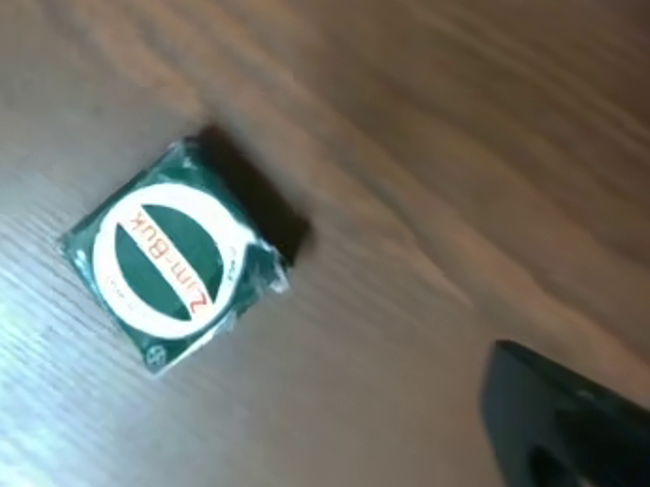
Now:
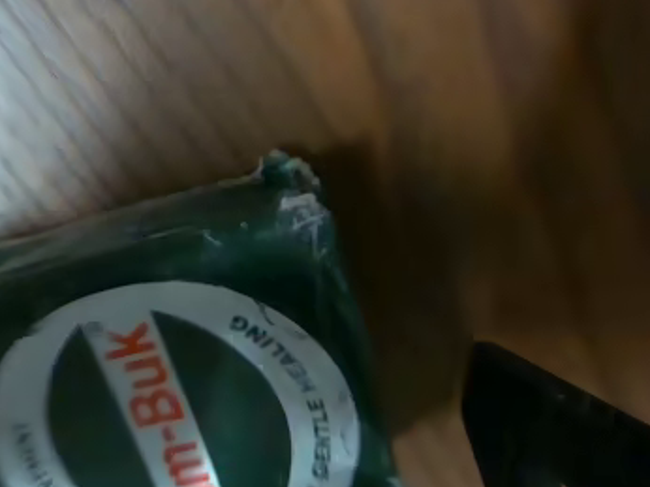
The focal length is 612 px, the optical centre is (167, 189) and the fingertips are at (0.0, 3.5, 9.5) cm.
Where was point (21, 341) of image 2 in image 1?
[97, 236]
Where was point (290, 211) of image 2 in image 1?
[172, 148]
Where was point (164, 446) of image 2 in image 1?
[169, 266]
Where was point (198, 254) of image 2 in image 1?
[148, 175]
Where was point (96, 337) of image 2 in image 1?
[125, 224]
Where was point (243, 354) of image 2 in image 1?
[180, 210]
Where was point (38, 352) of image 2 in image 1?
[106, 240]
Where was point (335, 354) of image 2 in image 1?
[212, 195]
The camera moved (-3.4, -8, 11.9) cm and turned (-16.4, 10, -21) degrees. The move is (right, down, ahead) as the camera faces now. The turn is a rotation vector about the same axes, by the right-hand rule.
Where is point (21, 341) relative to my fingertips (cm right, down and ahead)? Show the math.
Match in image 1: (97, 236)
Lens distortion: small
Without the rotation = (97, 236) rotated by (16.4, -10, 21) degrees = (4, 10)
Parallax in y = 10 - 341 = -331 px
Pixels from centre = 10 - 189 = -179 px
Depth = (focal length * move down - pixels from centre * move ahead) / parallax = (612 * (-8) - (-179) * 11.9) / (-331) = (-4896 - (-2130.1)) / (-331) = -2765.9 / (-331) = 8.4 cm
Right of the camera = (x - centre x) * depth / focal length = (21 - 167) * 8.4 / 612 = -2.0 cm
Down from the camera = (y - centre y) * depth / focal length = (341 - 189) * 8.4 / 612 = 2.1 cm
From the fingertips = (right, down, depth) - fingertips = (-2.0, 2.1, 8.4) - (0.0, 3.5, 9.5) = (-2.0, -1.4, -1.1) cm
Between the fingers? maybe
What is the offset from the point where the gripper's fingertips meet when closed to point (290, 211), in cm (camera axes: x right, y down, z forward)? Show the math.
Match in image 1: (172, 148)
Lens distortion: small
Without the rotation = (172, 148) rotated by (16.4, -10, 21) degrees = (112, -50)
Parallax in y = -50 - 211 = -261 px
Pixels from centre = -50 - 189 = -239 px
Depth = (focal length * move down - pixels from centre * move ahead) / parallax = (612 * (-8) - (-239) * 11.9) / (-261) = (-4896 - (-2844.1)) / (-261) = -2051.9 / (-261) = 7.9 cm
Right of the camera = (x - centre x) * depth / focal length = (290 - 167) * 7.9 / 612 = 1.6 cm
Down from the camera = (y - centre y) * depth / focal length = (211 - 189) * 7.9 / 612 = 0.3 cm
From the fingertips = (right, down, depth) - fingertips = (1.6, 0.3, 7.9) - (0.0, 3.5, 9.5) = (1.6, -3.2, -1.6) cm
Between the fingers? no
